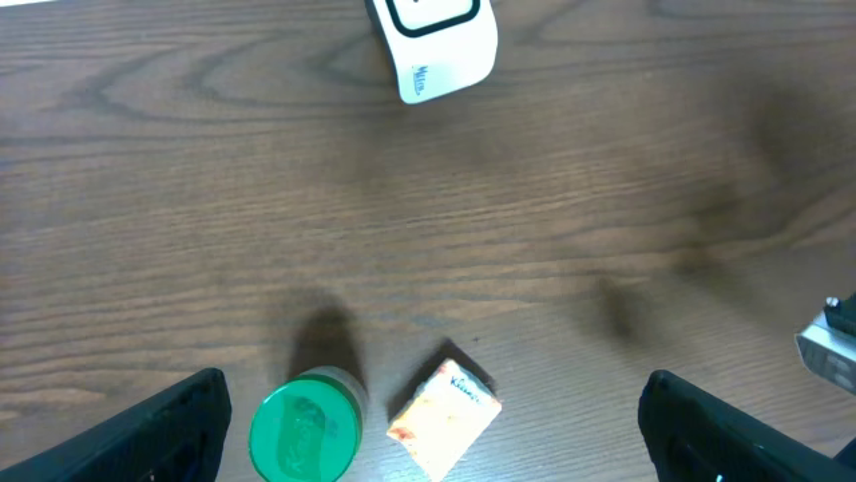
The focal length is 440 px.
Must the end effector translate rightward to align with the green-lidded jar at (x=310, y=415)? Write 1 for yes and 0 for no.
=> 0
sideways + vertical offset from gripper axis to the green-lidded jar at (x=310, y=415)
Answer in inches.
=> Left 2.8 inches and down 5.3 inches.
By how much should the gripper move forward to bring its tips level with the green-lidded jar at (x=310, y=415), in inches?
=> About 4.5 inches.
